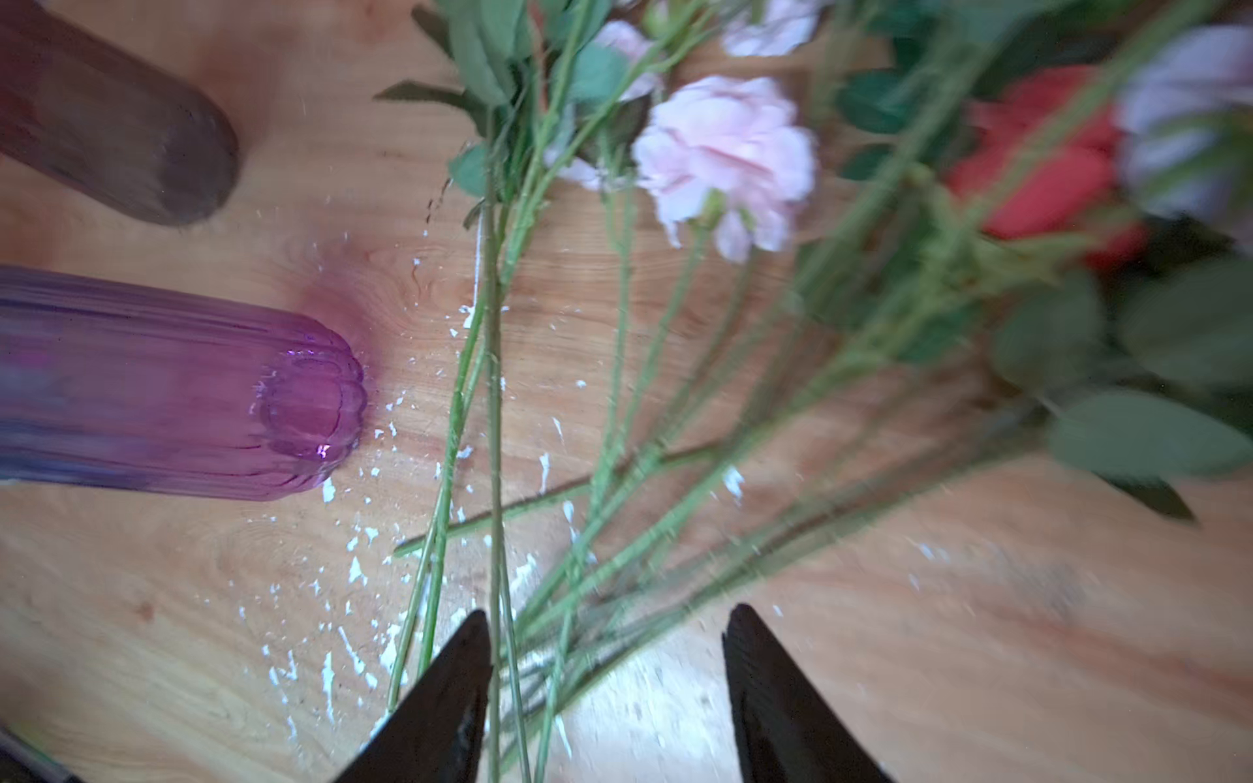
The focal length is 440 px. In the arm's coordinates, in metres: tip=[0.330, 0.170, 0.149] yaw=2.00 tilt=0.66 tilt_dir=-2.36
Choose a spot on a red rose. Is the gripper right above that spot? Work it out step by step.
Red rose: at (1072, 181)
Going straight down, the gripper lands at: (677, 521)
Gap right in the image ≈ 0.156 m
Gap up in the image ≈ 0.127 m
Image right, in the arm's axes = (cos(yaw), sin(yaw)) = (cos(2.00), sin(2.00)) = (-0.416, 0.909)
Image up, in the arm's axes = (-sin(yaw), cos(yaw)) = (-0.909, -0.416)
Move = gap right × image right + gap up × image up = 0.156 × (-0.416, 0.909) + 0.127 × (-0.909, -0.416) = (-0.180, 0.089) m
New position = tip + move = (0.330, 0.170) + (-0.180, 0.089) = (0.150, 0.259) m
Distance to move = √((-0.180)² + 0.089²) = 0.201 m
Lined up (within 0.02 m)? 0.201 ≥ 0.02, so no
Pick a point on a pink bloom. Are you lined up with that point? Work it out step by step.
Pink bloom: at (720, 139)
Going straight down, the gripper lands at: (677, 521)
Gap right in the image ≈ 0.029 m
Gap up in the image ≈ 0.150 m
Image right, in the arm's axes = (cos(yaw), sin(yaw)) = (cos(2.00), sin(2.00)) = (-0.416, 0.909)
Image up, in the arm's axes = (-sin(yaw), cos(yaw)) = (-0.909, -0.416)
Move = gap right × image right + gap up × image up = 0.029 × (-0.416, 0.909) + 0.150 × (-0.909, -0.416) = (-0.148, -0.036) m
New position = tip + move = (0.330, 0.170) + (-0.148, -0.036) = (0.182, 0.134) m
Distance to move = √((-0.148)² + (-0.036)²) = 0.152 m
Lined up (within 0.02 m)? 0.152 ≥ 0.02, so no
